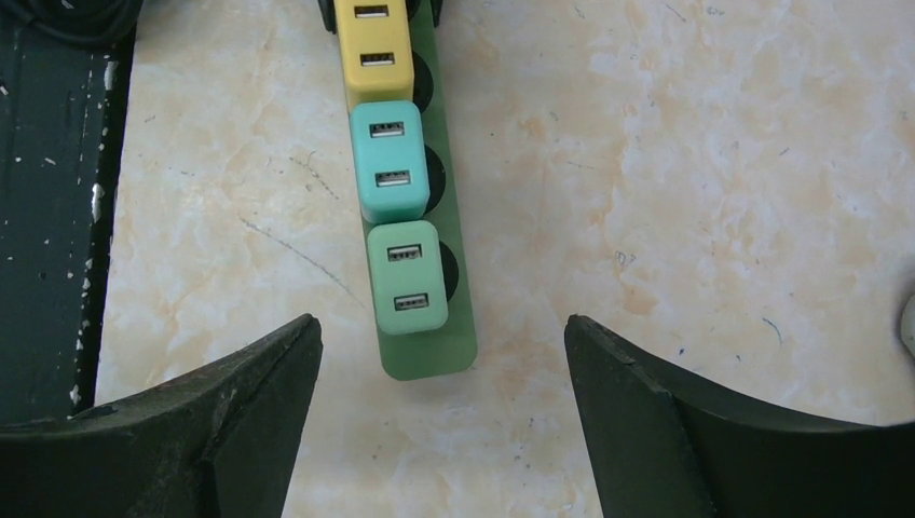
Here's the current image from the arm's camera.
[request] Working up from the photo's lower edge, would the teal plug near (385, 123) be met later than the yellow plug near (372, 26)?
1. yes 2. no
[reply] 2
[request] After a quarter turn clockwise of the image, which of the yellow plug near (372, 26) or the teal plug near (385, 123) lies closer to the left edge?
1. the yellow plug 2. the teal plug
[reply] 2
